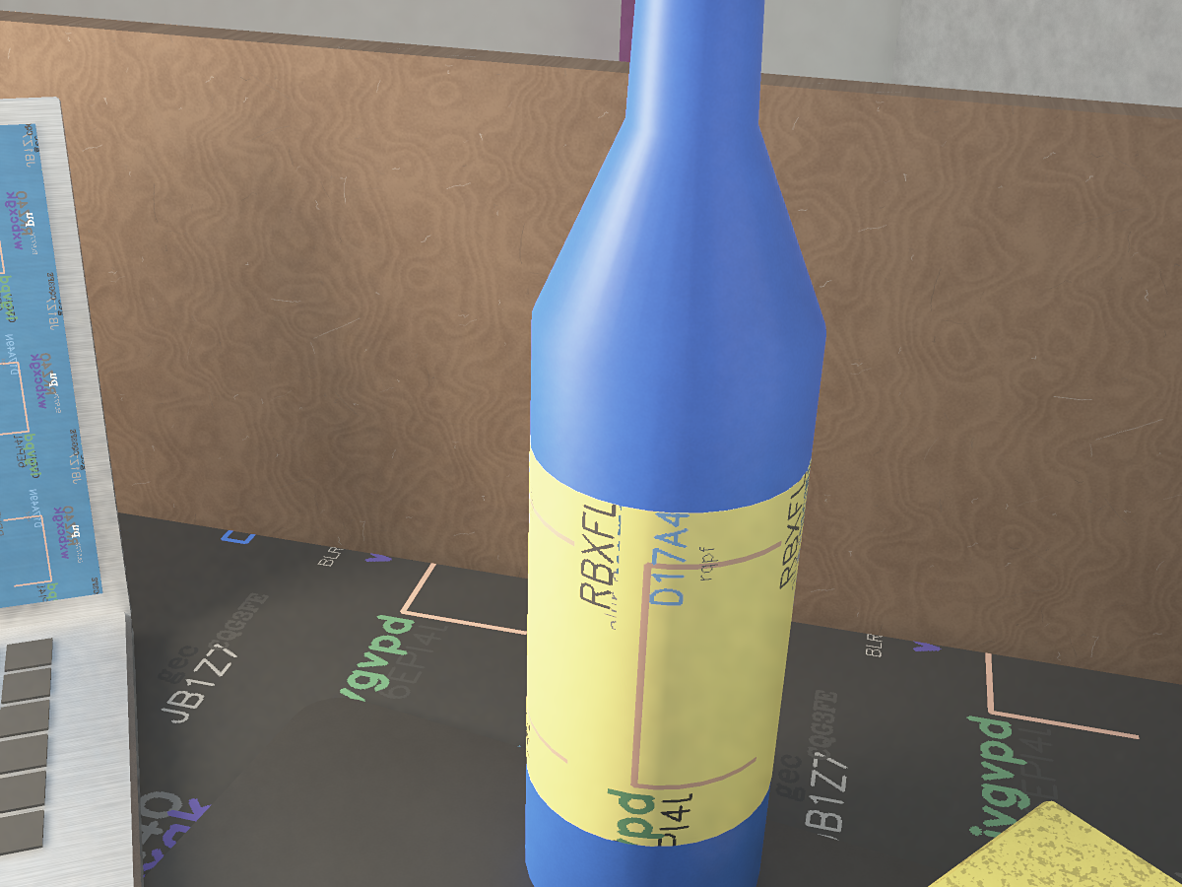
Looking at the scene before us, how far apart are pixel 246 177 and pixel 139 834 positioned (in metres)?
0.270

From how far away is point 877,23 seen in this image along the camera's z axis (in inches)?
146.37

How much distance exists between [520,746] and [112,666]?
153 millimetres

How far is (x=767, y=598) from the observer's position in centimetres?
34.8

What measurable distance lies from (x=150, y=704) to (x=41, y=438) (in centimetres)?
10.7

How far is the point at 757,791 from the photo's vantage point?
0.386m

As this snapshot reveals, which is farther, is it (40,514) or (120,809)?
(40,514)

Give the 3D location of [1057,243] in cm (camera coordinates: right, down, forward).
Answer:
(17.1, -7.3, 48.4)

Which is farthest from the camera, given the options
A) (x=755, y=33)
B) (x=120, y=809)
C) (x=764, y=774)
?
(x=120, y=809)

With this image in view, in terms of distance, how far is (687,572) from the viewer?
1.089ft

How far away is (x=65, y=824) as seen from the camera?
41.3 cm

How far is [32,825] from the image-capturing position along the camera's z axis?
0.411m

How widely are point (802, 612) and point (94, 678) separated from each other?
0.292m

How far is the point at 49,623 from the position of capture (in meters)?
0.506

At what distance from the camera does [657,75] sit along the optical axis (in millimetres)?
300

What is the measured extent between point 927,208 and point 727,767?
232 mm

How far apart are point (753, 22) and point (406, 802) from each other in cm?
27.9

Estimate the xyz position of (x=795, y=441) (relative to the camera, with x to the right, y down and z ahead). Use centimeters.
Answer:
(5.1, -0.1, 33.0)

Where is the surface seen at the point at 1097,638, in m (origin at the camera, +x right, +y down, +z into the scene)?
(0.212, 0.082, 0.552)

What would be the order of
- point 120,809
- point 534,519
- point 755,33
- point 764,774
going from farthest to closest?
point 120,809 > point 764,774 > point 534,519 > point 755,33

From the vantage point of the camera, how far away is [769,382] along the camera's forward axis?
314 millimetres

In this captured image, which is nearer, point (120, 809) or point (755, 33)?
point (755, 33)
